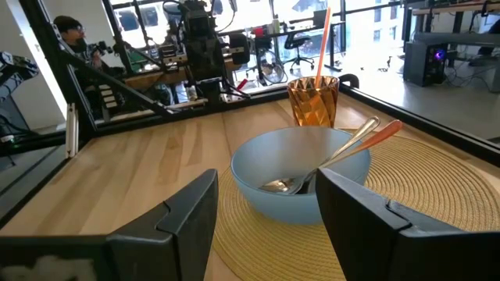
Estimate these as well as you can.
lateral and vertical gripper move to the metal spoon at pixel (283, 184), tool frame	Right 3.8 cm; down 13.4 cm.
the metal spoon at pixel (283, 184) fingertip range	26.4 cm.
